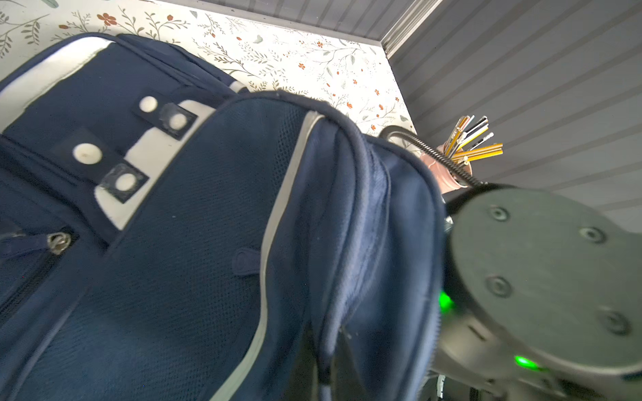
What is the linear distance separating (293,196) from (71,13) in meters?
0.422

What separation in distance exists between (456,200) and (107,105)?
0.316 metres

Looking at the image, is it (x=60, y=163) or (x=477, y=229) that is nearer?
(x=477, y=229)

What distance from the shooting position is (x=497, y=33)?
1.635ft

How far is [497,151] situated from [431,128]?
0.242 metres

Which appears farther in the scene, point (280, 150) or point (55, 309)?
point (55, 309)

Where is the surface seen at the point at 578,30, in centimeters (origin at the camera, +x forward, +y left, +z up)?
(41.0, -46.2, 28.7)

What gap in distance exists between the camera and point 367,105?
1.801 ft

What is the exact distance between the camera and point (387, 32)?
25.96 inches

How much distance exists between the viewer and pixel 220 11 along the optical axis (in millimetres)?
421

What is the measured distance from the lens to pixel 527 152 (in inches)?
19.74

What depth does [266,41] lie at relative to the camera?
0.443 metres

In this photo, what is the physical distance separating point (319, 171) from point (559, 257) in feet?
0.290

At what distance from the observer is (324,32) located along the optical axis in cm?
55.3

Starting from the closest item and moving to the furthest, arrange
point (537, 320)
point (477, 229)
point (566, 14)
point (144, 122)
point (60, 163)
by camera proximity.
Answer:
1. point (537, 320)
2. point (477, 229)
3. point (60, 163)
4. point (144, 122)
5. point (566, 14)

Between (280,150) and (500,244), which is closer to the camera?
(500,244)

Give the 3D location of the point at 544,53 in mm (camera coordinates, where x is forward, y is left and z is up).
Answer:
(450, -440, 271)

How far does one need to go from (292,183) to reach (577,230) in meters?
0.105

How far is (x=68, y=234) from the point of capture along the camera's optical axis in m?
0.167

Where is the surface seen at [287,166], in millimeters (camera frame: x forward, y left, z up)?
(105, 15, 15)

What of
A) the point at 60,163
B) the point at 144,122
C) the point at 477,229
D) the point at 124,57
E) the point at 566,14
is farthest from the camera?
the point at 566,14

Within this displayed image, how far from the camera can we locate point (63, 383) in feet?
0.402

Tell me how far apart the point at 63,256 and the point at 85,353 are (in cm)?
7.1
